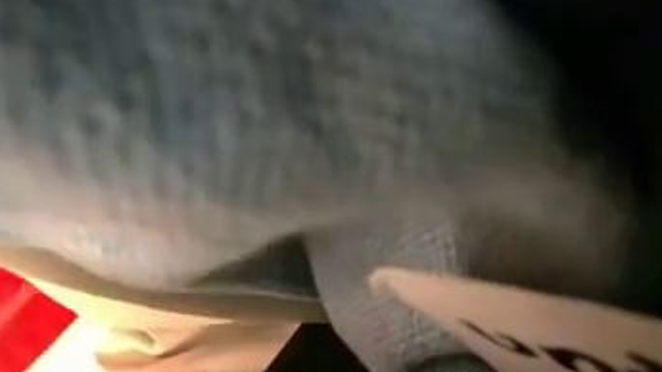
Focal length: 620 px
what depth is point (x=478, y=231) at
Answer in m. Number only.

0.06

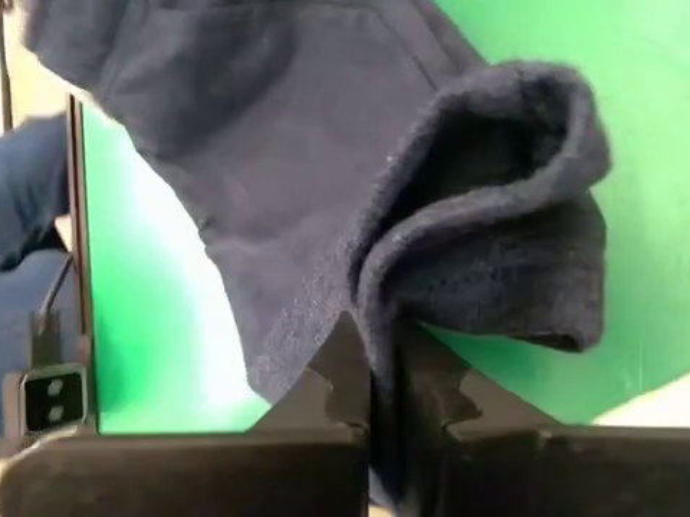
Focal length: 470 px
what depth is point (x=630, y=132) at
Answer in m. Number only.

0.19

